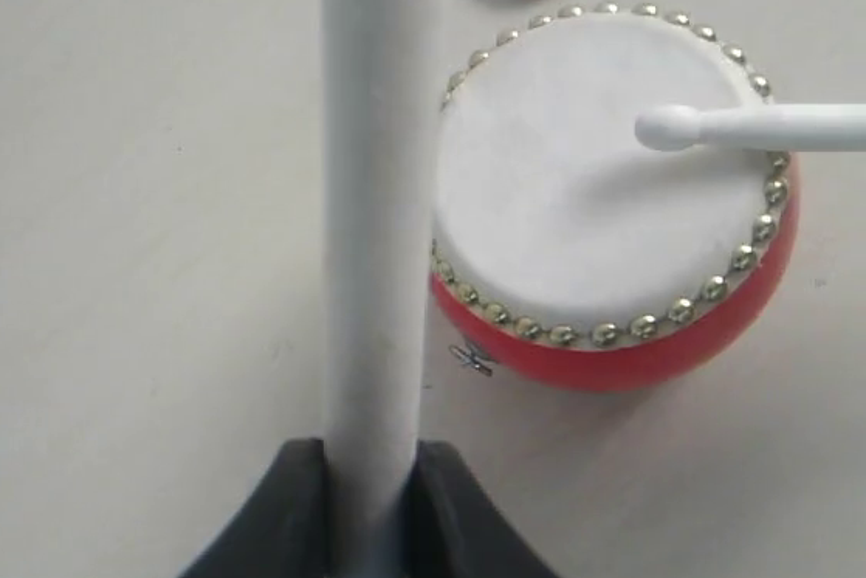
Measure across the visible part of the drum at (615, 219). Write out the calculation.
Physical size: about 13.0 cm
Endpoints: (608, 389), (624, 11)
Size in the image = sqrt((624 - 608)^2 + (389 - 11)^2) = 378 px
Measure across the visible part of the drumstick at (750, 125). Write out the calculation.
Physical size: about 1.2 cm
Endpoints: (750, 107), (750, 147)
Size in the image = 147 - 107 = 40 px
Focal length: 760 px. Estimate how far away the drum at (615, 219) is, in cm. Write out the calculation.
Distance = focal length * physical size / size in the image = 760 * 13.0 / 378 = 26.1 cm
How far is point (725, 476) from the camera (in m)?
0.311
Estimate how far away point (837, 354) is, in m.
0.308
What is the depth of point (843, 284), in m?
0.313
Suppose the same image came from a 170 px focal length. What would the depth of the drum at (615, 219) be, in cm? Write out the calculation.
Distance = focal length * physical size / size in the image = 170 * 13.0 / 378 = 5.8 cm
